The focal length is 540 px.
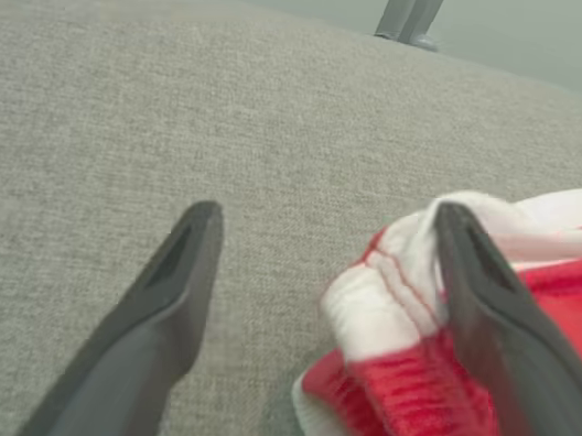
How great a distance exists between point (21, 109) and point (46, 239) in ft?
0.179

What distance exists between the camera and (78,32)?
211 mm

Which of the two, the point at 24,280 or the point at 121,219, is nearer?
the point at 24,280

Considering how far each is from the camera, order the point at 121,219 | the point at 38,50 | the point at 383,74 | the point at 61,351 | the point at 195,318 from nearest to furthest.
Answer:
the point at 195,318 < the point at 61,351 < the point at 121,219 < the point at 38,50 < the point at 383,74

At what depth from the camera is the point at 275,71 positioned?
0.766 feet

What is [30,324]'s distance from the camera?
4.90 inches

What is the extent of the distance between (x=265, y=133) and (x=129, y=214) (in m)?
0.063

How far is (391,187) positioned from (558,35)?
576 mm

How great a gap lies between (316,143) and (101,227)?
0.087 meters

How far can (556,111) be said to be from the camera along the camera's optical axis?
29.7cm

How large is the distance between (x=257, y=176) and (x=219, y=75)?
0.061 m

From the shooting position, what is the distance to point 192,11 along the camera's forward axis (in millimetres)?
255

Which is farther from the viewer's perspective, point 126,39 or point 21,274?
point 126,39

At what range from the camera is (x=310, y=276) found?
0.512ft

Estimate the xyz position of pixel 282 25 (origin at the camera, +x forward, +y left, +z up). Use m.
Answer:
(0.277, 0.004, 0.101)

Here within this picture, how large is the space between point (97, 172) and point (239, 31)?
0.125 metres

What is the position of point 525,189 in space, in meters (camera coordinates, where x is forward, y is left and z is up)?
(0.220, -0.098, 0.012)

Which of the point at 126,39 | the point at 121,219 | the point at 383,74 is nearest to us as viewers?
the point at 121,219

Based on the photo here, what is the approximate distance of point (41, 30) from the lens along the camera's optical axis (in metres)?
0.205

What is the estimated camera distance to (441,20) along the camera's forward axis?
623 millimetres

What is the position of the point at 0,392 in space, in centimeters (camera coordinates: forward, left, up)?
(11.3, 5.9, -3.6)

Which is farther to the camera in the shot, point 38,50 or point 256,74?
point 256,74

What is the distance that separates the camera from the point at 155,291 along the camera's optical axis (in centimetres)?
8.1
